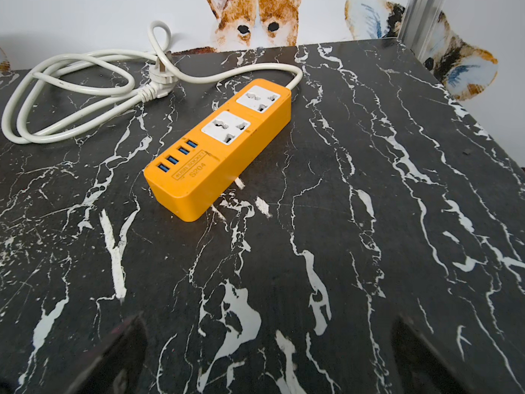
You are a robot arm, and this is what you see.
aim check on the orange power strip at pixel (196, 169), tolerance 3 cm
no
